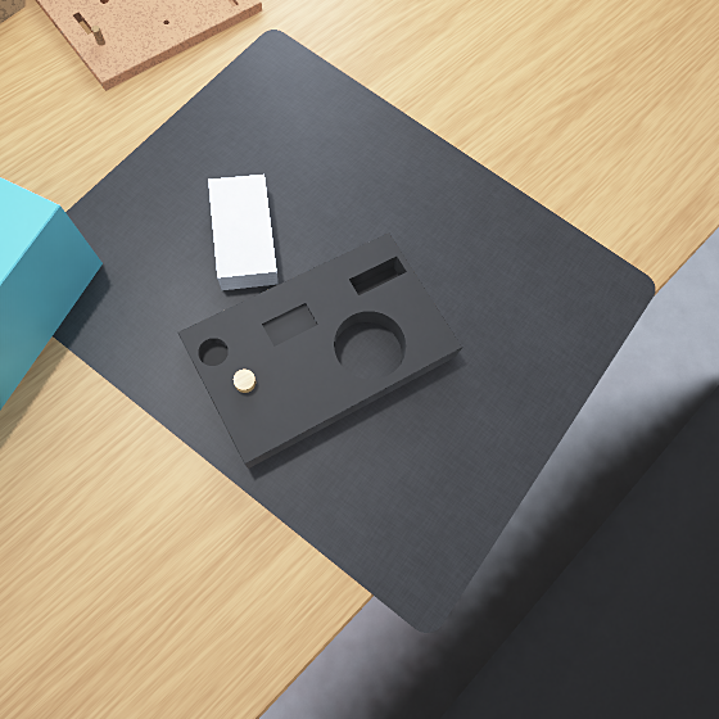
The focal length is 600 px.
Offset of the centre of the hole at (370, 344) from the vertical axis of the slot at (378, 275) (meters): 0.057m
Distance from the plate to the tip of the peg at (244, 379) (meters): 0.008m
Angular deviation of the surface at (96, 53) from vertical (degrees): 90 degrees
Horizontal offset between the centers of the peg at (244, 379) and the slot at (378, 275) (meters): 0.129m
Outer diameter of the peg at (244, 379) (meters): 0.015m
